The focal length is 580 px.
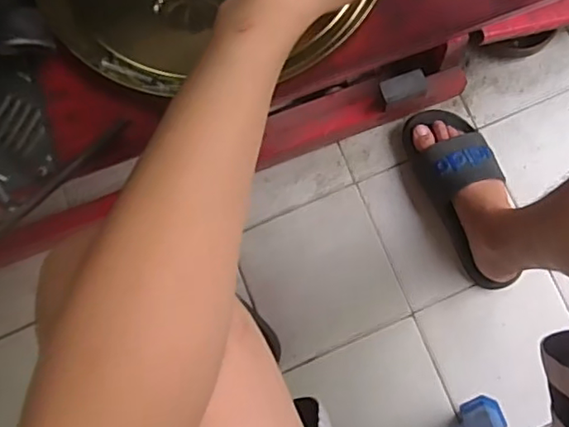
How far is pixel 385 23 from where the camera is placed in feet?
1.289

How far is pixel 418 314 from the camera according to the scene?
0.809 meters

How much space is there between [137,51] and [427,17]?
20.3cm

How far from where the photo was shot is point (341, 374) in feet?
2.687

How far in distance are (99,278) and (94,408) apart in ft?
0.171

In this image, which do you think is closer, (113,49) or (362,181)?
(113,49)

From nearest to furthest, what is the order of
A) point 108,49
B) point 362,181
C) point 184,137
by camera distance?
point 184,137 → point 108,49 → point 362,181

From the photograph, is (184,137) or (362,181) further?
(362,181)

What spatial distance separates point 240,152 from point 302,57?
0.399 ft

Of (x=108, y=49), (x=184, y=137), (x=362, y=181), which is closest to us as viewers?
(x=184, y=137)

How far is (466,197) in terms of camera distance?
73.1cm

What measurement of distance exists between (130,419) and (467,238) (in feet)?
1.934

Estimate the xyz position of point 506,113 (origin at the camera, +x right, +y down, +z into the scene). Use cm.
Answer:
(32.7, -14.7, 80.8)

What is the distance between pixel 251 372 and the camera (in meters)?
0.376

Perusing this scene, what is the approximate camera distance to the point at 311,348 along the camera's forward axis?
82.7 cm

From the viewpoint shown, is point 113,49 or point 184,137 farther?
point 113,49

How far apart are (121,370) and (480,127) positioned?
678 millimetres

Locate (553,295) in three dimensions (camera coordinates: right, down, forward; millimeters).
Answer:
(361, 107, 758)

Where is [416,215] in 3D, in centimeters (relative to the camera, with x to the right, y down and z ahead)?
(19.3, 0.0, 82.7)

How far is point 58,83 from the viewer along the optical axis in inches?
16.11

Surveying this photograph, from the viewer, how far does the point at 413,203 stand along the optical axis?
826 mm

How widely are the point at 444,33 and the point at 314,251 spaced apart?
486mm

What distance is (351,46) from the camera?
1.289ft
